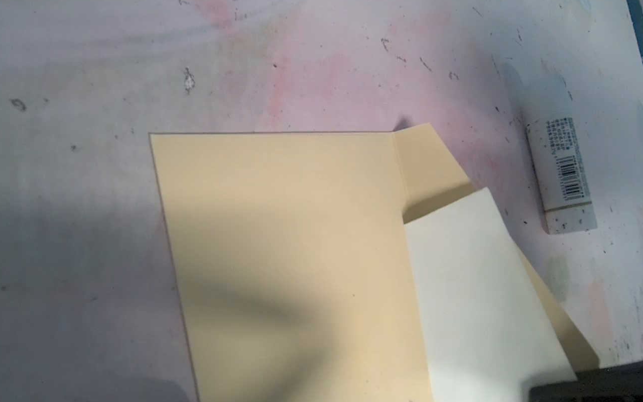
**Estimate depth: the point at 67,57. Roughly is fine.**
Approximately 10 centimeters

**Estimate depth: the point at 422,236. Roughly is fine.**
Approximately 15 centimeters

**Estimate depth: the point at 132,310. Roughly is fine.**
Approximately 9 centimeters

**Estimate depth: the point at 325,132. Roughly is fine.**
Approximately 15 centimeters

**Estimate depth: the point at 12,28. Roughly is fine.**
Approximately 9 centimeters

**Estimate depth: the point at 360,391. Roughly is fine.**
Approximately 12 centimeters

